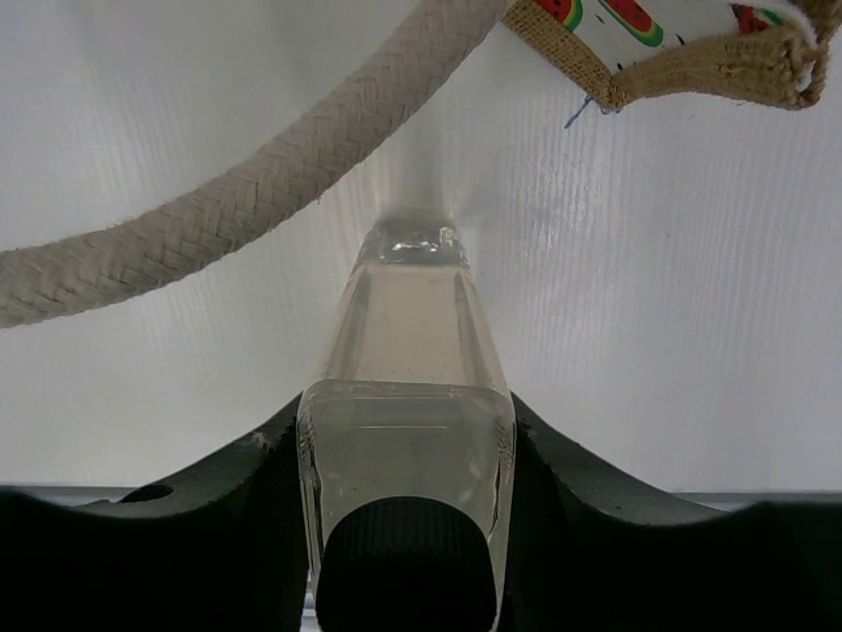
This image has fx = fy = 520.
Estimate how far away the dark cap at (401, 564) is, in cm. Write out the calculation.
Real span: about 2.8 cm
Edge pixels: (322, 564), (490, 564)
Span in the image = 490 - 322 = 168 px
Depth = focal length * real span / span in the image = 520 * 2.8 / 168 = 8.7 cm
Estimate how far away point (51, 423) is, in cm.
30.7
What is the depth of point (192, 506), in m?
0.065
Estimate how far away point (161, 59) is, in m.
0.225
